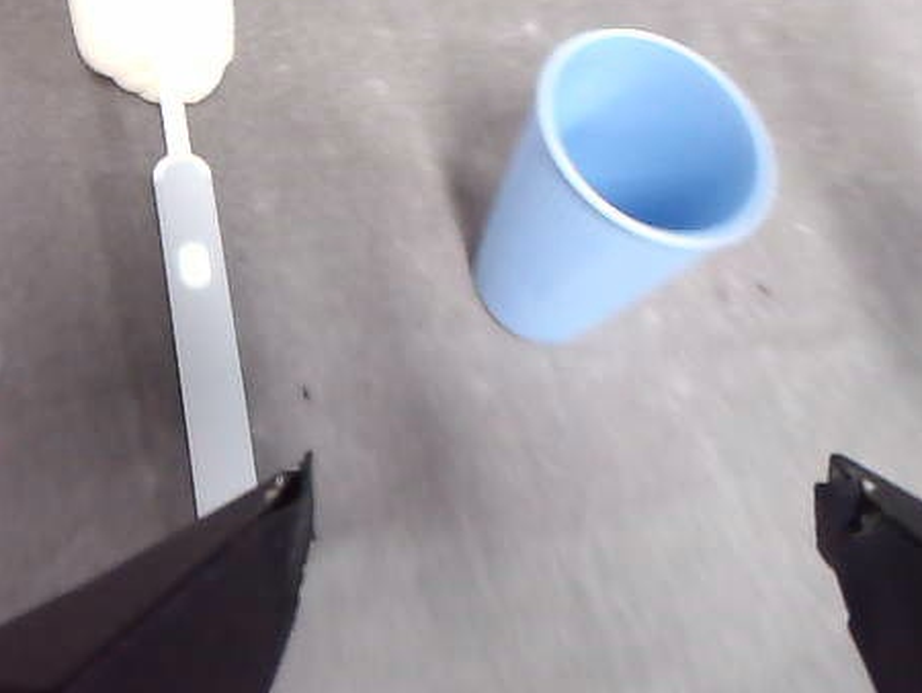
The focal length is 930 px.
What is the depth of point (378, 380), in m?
0.31
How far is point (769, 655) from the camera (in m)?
0.32
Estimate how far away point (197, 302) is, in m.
0.30
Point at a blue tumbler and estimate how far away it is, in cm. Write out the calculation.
Location: (642, 169)
Opposite edges: (481, 242), (738, 89)
Size in pixels = √((738 - 481)² + (242 - 89)²) = 299 px
True size ≈ 9.7 cm
Distance = focal length × true size / size in pixels = 930 × 9.7 / 299 = 30.2 cm
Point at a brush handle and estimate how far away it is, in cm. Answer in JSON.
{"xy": [222, 466], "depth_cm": 29.4}
